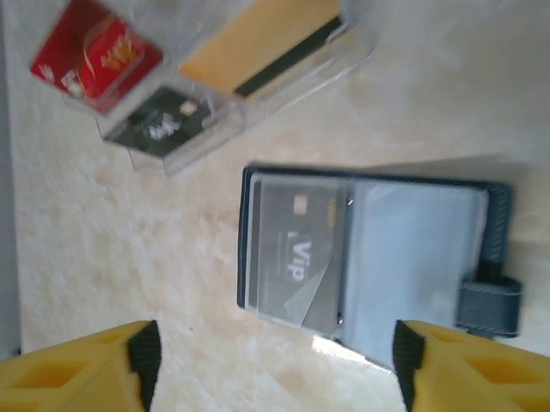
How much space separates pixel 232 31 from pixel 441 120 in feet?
0.380

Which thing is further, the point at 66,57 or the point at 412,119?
the point at 66,57

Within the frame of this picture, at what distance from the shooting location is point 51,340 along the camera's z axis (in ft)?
1.590

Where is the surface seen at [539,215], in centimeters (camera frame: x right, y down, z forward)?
(11.5, 0.2, 14.5)

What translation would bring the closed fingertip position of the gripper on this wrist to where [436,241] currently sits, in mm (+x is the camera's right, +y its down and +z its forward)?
(75, -20, 64)

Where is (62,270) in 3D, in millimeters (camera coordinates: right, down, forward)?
(-284, 82, 447)

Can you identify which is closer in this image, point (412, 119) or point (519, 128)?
point (519, 128)

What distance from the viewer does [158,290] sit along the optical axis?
0.317 m

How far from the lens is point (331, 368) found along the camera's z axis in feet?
0.693

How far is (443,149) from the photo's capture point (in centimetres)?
16.6

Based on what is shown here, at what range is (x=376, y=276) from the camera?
0.581 ft

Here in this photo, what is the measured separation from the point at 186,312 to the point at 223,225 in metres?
0.093

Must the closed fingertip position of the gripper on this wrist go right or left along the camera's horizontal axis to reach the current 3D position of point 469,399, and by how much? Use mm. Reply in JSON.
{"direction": "right", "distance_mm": 33}

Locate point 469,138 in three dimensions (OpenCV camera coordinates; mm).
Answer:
(92, -34, 159)

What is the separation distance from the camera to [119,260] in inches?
14.08

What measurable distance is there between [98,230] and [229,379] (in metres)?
0.229

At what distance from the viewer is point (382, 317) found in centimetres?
17.7

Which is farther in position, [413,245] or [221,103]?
[221,103]

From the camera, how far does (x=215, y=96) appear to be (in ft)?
0.738

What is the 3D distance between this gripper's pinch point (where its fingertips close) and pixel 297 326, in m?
0.126

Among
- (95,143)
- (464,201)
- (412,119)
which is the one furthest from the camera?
(95,143)

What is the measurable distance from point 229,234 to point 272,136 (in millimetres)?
82

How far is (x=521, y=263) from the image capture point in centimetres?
15.0

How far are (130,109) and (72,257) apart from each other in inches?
11.09

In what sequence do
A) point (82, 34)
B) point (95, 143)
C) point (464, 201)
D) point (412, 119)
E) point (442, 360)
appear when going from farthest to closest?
point (95, 143) > point (82, 34) > point (412, 119) > point (464, 201) > point (442, 360)

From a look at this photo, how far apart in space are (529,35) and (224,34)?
14.1 cm

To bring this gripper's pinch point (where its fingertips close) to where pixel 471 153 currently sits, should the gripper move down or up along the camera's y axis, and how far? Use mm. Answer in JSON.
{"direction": "up", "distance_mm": 62}
